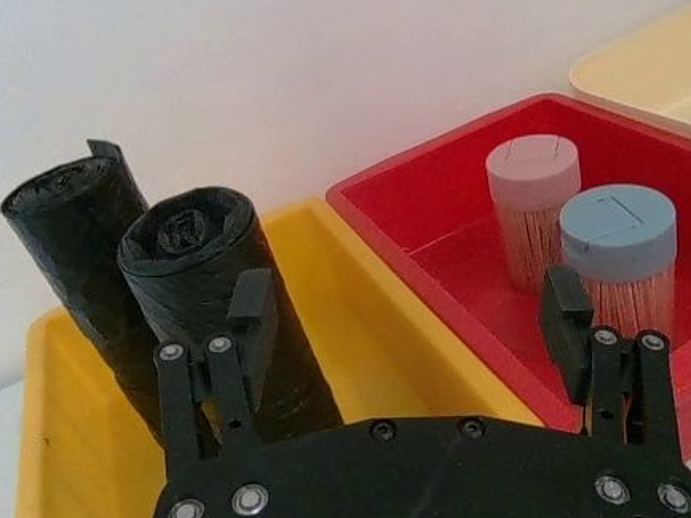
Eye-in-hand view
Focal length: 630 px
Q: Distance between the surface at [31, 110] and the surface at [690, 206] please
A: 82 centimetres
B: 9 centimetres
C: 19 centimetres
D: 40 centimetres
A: D
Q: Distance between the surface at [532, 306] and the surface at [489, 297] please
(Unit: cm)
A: 3 centimetres
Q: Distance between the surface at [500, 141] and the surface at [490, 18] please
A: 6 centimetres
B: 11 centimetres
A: B
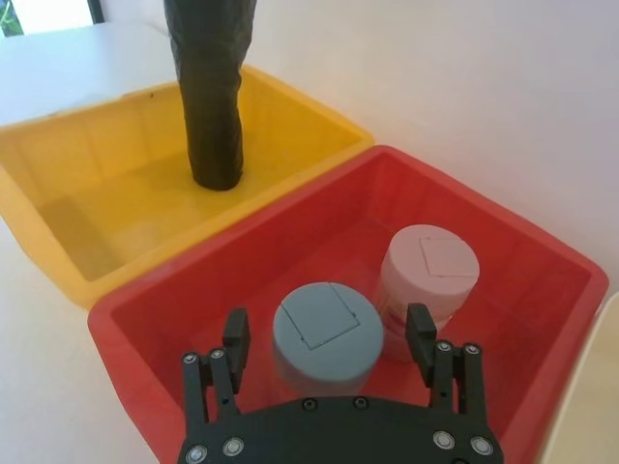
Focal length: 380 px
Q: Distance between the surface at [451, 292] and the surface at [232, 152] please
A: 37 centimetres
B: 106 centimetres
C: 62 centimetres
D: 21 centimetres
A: D
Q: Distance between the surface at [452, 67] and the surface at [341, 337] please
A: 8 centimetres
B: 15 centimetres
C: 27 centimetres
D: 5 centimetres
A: C
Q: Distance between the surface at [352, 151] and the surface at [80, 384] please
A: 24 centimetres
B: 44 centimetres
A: A
